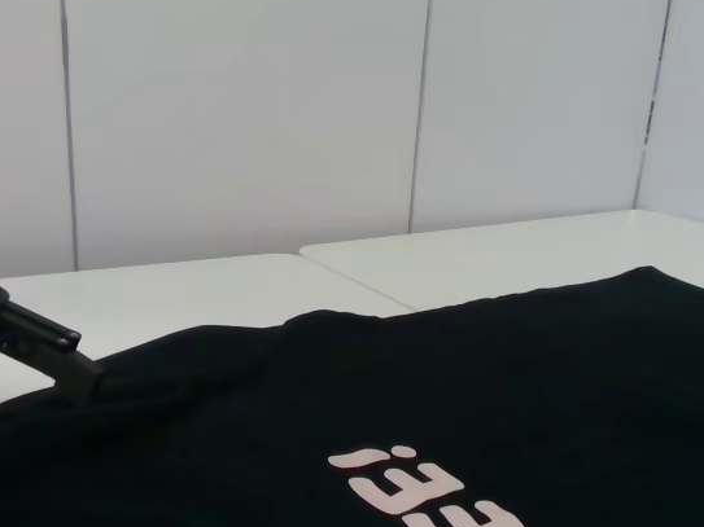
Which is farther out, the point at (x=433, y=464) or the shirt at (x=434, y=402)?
shirt at (x=434, y=402)
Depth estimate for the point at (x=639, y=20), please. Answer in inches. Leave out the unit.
42.6
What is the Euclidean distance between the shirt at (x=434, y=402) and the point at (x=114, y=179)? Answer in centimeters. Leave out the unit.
44.3
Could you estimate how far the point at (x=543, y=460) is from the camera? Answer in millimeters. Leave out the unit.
428
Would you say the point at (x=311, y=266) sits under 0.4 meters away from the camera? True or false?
false
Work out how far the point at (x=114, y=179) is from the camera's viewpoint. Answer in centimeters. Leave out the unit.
78.0
